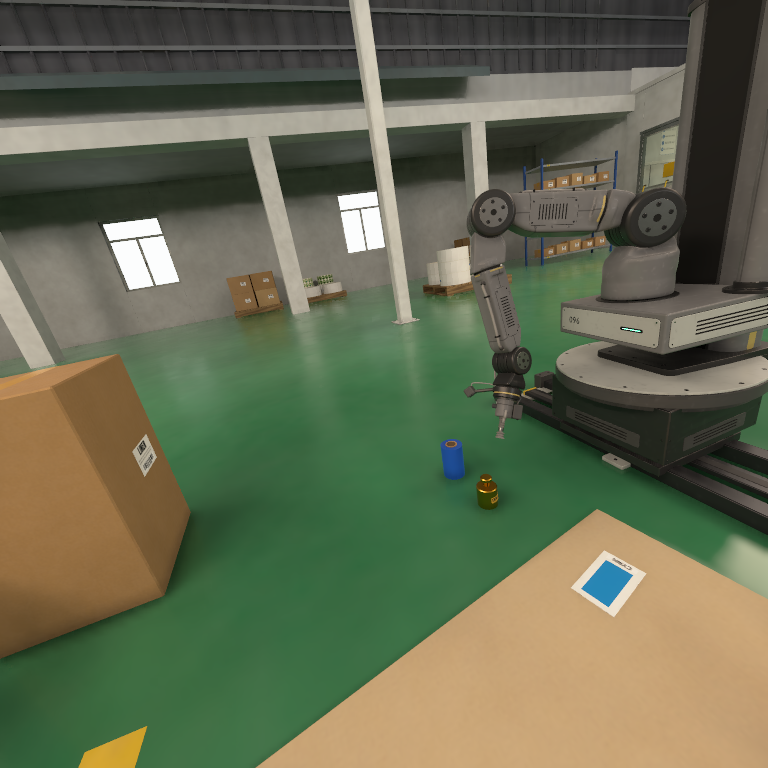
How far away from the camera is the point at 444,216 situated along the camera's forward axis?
9.110 meters

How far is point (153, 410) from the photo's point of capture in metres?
2.026

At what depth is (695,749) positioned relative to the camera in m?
0.400

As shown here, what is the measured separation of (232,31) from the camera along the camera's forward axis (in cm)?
467.5

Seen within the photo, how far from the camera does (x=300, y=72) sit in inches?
182.01

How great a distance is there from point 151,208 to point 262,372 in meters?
7.057

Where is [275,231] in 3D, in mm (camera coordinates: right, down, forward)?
(-1744, -2452, 5404)

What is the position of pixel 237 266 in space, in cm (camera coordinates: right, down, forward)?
(-341.6, -274.0, 783.7)

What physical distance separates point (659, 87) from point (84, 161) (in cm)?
1038.7

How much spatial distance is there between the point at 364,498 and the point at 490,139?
9861 mm

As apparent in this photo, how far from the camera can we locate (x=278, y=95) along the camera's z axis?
505.6 centimetres

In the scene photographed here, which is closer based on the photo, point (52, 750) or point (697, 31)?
point (52, 750)

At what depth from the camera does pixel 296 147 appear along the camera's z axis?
644.7 cm

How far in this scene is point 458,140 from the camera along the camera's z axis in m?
7.763

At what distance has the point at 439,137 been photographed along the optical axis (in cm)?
732.7

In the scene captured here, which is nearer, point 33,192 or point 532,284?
point 532,284

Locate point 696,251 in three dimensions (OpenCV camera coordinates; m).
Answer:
(0.758, -0.321, 0.815)

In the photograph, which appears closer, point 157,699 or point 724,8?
point 157,699

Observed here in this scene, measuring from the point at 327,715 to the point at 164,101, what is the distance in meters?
6.747

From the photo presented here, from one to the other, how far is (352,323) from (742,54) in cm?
337.5

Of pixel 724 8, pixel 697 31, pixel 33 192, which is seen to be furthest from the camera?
pixel 33 192

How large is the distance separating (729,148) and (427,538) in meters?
1.063

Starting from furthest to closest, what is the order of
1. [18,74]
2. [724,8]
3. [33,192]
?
[33,192], [18,74], [724,8]
